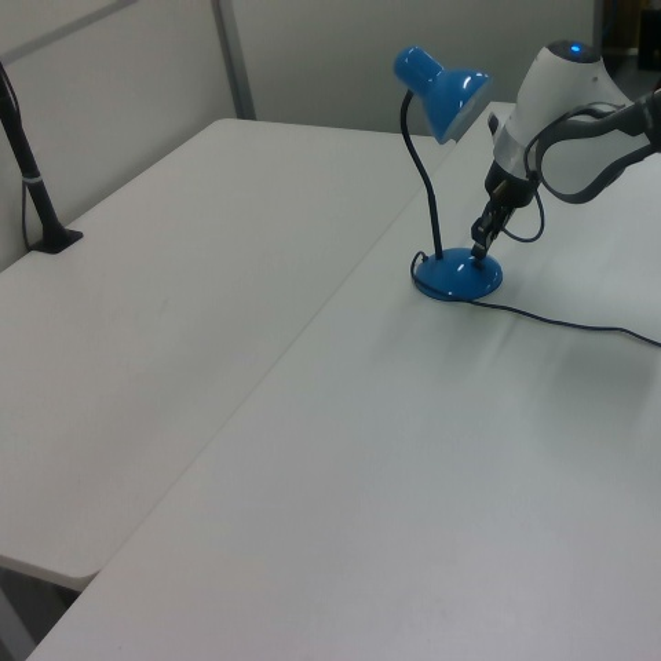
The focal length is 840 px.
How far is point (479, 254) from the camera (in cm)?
127.5
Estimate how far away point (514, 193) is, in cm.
116.5
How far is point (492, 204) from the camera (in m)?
1.187
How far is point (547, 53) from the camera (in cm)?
104.2
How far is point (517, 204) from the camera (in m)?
1.179
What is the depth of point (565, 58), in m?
1.028
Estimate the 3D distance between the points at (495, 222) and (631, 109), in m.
0.313
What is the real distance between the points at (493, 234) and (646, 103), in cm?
36.3
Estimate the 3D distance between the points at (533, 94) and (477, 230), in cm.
21.5
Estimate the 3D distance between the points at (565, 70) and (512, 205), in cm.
21.4
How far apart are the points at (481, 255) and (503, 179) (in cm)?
15.8
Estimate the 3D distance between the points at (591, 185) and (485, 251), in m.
0.307
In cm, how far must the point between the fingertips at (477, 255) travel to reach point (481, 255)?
1.4
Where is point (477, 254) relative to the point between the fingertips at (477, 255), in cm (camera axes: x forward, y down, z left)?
-1.7, -0.1, 0.1
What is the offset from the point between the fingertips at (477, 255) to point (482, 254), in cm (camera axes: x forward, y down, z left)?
-1.5, -0.1, -0.8
